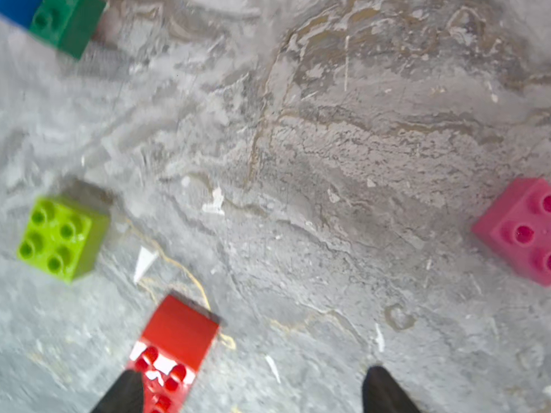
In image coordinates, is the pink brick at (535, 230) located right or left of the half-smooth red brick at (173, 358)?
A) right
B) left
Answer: A
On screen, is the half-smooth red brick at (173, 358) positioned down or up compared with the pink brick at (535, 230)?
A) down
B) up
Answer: A
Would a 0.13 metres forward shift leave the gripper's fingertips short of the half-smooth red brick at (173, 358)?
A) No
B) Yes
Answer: A
